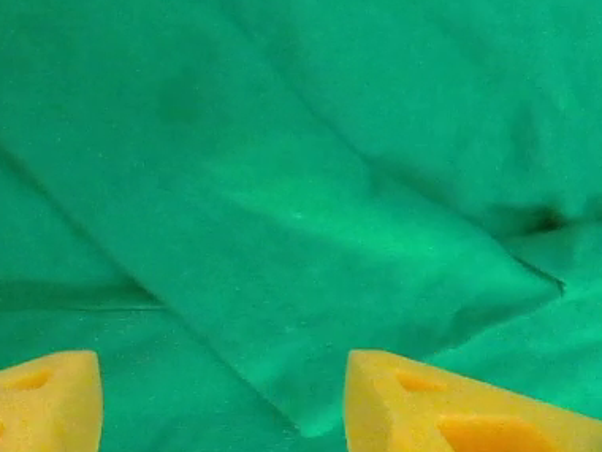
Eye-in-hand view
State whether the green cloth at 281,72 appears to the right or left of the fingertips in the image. Right
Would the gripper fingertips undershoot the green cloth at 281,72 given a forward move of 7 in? No
